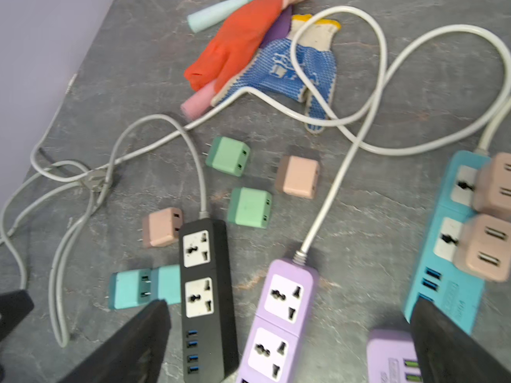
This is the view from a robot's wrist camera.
### The gripper is over the green plug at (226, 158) and must go to the teal power strip at (441, 284). Which way across the image should it move, left or right?
Right

### Approaching the teal power strip at (441, 284) to sweep it apart from the green plug: come at it from the right or left, in camera terms?
Left

### If you moved straight from the lens to each object at the same pace, which trip, to the green plug or the teal power strip at (441, 284), would be slower?
The green plug

### Does the green plug fail to be farther from the lens than the teal power strip at (441, 284)?
No

